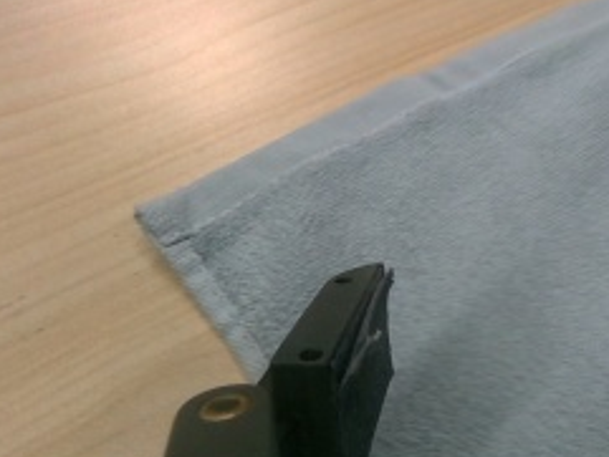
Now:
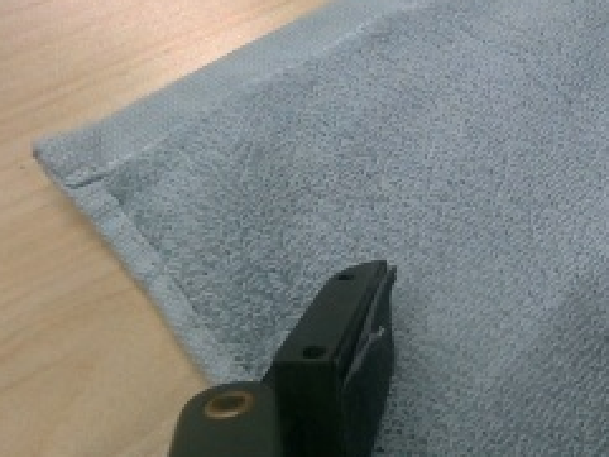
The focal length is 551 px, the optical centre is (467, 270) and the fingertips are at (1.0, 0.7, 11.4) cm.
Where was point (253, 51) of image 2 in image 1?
[314, 130]
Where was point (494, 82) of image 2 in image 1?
[517, 173]
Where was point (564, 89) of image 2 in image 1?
[575, 184]
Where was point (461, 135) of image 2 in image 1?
[488, 220]
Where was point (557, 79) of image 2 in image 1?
[570, 174]
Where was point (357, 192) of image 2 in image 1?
[400, 264]
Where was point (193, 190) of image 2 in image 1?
[265, 253]
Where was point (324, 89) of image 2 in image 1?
[374, 169]
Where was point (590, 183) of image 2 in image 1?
[592, 269]
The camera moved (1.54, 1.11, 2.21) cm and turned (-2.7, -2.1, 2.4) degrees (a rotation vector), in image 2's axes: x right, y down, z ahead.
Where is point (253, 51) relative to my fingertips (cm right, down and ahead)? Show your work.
In image 1: (314, 130)
Lens distortion: small
Corrected for the turn = (314, 130) rotated by (2.7, 2.1, -2.4) degrees = (327, 110)
Shift in x = 327 − 253 = 74 px
Pixels from centre = 327 − 467 = -140 px
Depth = (focal length × move right − pixels from centre × move ahead) ÷ shift = (551 × 1.54 − (-140) × 2.21) ÷ 74 = (848.54 − (-309.4)) ÷ 74 = 1157.94 ÷ 74 = 15.6 cm
Right of the camera = (x − centre x) × depth ÷ focal length = (253 − 467) × 15.6 ÷ 551 = -6.1 cm
Down from the camera = (y − centre y) × depth ÷ focal length = (51 − 270) × 15.6 ÷ 551 = -6.2 cm
Offset = (right, down, depth) − fingertips = (-6.1, -6.2, 15.6) − (1.0, 0.7, 11.4) = (-7.1, -6.9, 4.2) cm
Between the fingers? no
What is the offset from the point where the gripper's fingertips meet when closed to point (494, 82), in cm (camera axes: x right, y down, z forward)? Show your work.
In image 1: (517, 173)
Lens distortion: small
Corrected for the turn = (517, 173) rotated by (2.7, 2.1, -2.4) degrees = (533, 143)
Shift in y = 143 − 82 = 61 px
Pixels from centre = 143 − 270 = -127 px
Depth = (focal length × move down − pixels from centre × move ahead) ÷ shift = (551 × 1.11 − (-127) × 2.21) ÷ 61 = (611.61 − (-280.67)) ÷ 61 = 892.28 ÷ 61 = 14.6 cm
Right of the camera = (x − centre x) × depth ÷ focal length = (494 − 467) × 14.6 ÷ 551 = 0.7 cm
Down from the camera = (y − centre y) × depth ÷ focal length = (82 − 270) × 14.6 ÷ 551 = -5.0 cm
Offset = (right, down, depth) − fingertips = (0.7, -5.0, 14.6) − (1.0, 0.7, 11.4) = (-0.3, -5.7, 3.2) cm
Between the fingers? no
